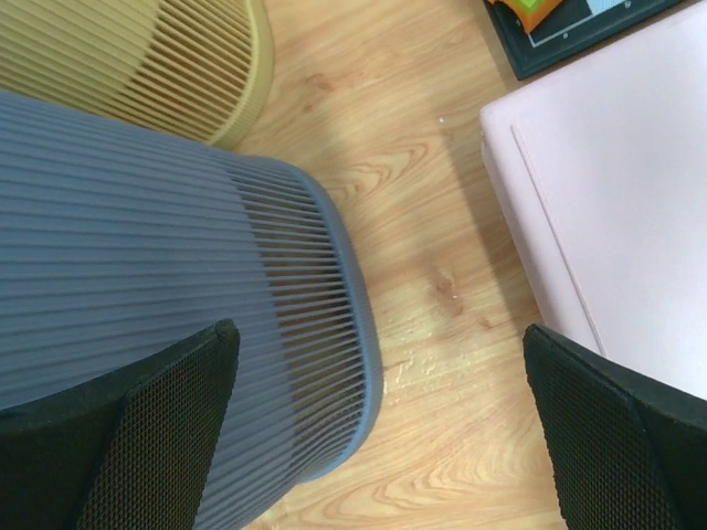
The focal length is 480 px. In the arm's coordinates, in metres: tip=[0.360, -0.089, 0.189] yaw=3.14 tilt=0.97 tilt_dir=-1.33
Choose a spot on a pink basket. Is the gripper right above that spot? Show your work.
Pink basket: pixel (678, 188)
Going straight down, the gripper lands at: (471, 314)
Error right in the image ≈ 0.103 m
Error up in the image ≈ 0.058 m
Image right, in the arm's axes = (cos(yaw), sin(yaw)) = (cos(3.14), sin(3.14)) = (-1.000, 0.002)
Image up, in the arm's axes = (-sin(yaw), cos(yaw)) = (-0.002, -1.000)
Move = error right * image right + error up * image up = 0.103 * (-1.000, 0.002) + 0.058 * (-0.002, -1.000) = (-0.103, -0.058) m
Goal = tip + move = (0.360, -0.089) + (-0.103, -0.058) = (0.257, -0.147) m
Length of the move = sqrt((-0.103)^2 + (-0.058)^2) = 0.118 m
Lined up (within 0.02 m)? 0.118 >= 0.02, so no
